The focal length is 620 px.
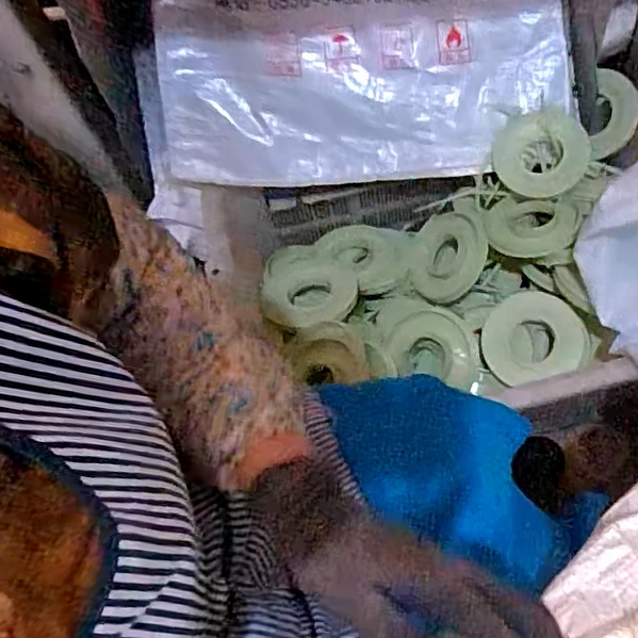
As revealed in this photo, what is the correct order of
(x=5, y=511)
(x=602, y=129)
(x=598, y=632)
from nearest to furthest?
(x=5, y=511)
(x=598, y=632)
(x=602, y=129)

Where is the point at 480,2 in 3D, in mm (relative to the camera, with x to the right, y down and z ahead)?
(238, -451, 855)

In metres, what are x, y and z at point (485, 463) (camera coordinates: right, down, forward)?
(0.149, 0.126, 0.520)

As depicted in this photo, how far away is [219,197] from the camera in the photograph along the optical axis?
883 mm

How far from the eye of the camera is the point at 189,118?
2.844ft

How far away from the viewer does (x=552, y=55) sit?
0.829m

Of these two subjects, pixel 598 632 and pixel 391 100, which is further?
pixel 391 100

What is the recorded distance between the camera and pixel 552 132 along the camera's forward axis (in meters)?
0.825

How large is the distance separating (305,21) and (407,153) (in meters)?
0.226

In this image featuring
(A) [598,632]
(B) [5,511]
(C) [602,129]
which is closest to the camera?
(B) [5,511]

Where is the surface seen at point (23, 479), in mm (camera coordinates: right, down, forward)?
(-102, 58, 249)

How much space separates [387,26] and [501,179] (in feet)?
0.876

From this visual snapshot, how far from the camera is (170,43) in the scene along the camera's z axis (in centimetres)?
87.4

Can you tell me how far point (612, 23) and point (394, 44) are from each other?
0.316 meters

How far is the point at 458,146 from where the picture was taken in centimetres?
86.4

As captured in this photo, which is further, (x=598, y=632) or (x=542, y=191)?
(x=542, y=191)

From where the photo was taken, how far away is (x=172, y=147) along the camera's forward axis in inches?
33.46

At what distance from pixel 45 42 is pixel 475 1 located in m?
0.545

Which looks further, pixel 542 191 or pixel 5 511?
pixel 542 191

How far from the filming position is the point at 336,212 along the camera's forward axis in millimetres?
942

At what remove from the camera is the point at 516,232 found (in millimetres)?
795

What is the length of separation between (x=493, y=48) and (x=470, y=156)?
15.7 cm

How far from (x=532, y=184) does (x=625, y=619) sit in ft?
1.971
